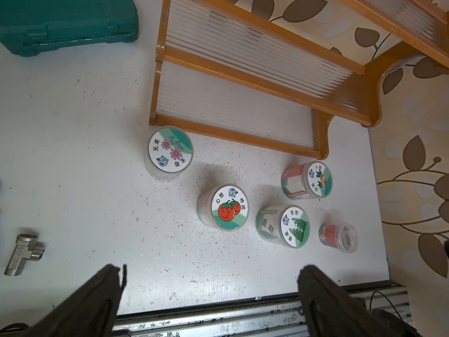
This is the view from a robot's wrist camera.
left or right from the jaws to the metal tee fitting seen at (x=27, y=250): Left.
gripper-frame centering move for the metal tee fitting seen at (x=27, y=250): 28 centimetres to the left; 15 centimetres down.
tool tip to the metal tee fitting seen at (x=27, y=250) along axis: 14 centimetres.
